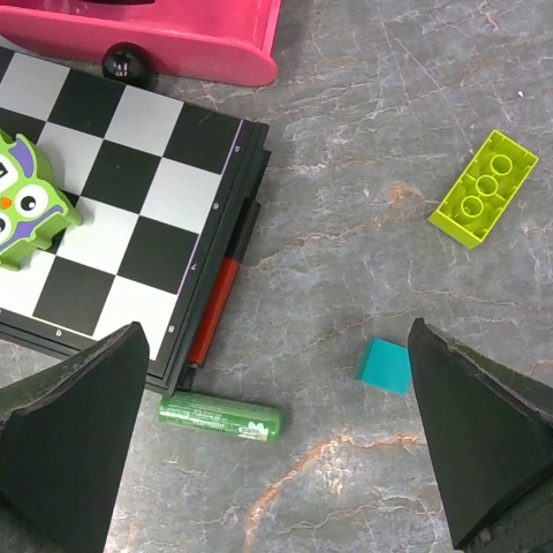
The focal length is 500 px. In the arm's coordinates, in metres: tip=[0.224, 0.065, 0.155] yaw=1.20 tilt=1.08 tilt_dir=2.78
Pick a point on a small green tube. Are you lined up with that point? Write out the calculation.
Small green tube: pixel (191, 409)
Going straight down, the gripper lands at: (284, 353)
Offset right in the image ≈ -0.051 m
Offset up in the image ≈ -0.031 m
Image right, in the arm's axes = (cos(yaw), sin(yaw)) = (cos(1.20), sin(1.20)) = (0.362, 0.932)
Image up, in the arm's axes = (-sin(yaw), cos(yaw)) = (-0.932, 0.362)
Move = offset right × image right + offset up × image up = -0.051 × (0.362, 0.932) + (-0.031) × (-0.932, 0.362) = (0.010, -0.059) m
Target = tip + move = (0.224, 0.065) + (0.010, -0.059) = (0.234, 0.006) m
Length of the move = √(0.010² + (-0.059)²) = 0.060 m
Lined up (within 0.02 m)? 0.060 ≥ 0.02, so no
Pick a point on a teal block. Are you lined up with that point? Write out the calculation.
Teal block: pixel (384, 373)
Going straight down, the gripper lands at: (284, 353)
Offset right in the image ≈ 0.054 m
Offset up in the image ≈ -0.012 m
Image right, in the arm's axes = (cos(yaw), sin(yaw)) = (cos(1.20), sin(1.20)) = (0.362, 0.932)
Image up, in the arm's axes = (-sin(yaw), cos(yaw)) = (-0.932, 0.362)
Move = offset right × image right + offset up × image up = 0.054 × (0.362, 0.932) + (-0.012) × (-0.932, 0.362) = (0.031, 0.046) m
Target = tip + move = (0.224, 0.065) + (0.031, 0.046) = (0.255, 0.111) m
Length of the move = √(0.031² + 0.046²) = 0.055 m
Lined up (within 0.02 m)? 0.055 ≥ 0.02, so no
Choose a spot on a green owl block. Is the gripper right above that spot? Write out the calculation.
Green owl block: pixel (1, 195)
Going straight down, the gripper lands at: (284, 353)
Offset right in the image ≈ -0.146 m
Offset up in the image ≈ 0.080 m
Image right, in the arm's axes = (cos(yaw), sin(yaw)) = (cos(1.20), sin(1.20)) = (0.362, 0.932)
Image up, in the arm's axes = (-sin(yaw), cos(yaw)) = (-0.932, 0.362)
Move = offset right × image right + offset up × image up = -0.146 × (0.362, 0.932) + 0.080 × (-0.932, 0.362) = (-0.127, -0.107) m
Target = tip + move = (0.224, 0.065) + (-0.127, -0.107) = (0.097, -0.042) m
Length of the move = √((-0.127)² + (-0.107)²) = 0.166 m
Lined up (within 0.02 m)? 0.166 ≥ 0.02, so no
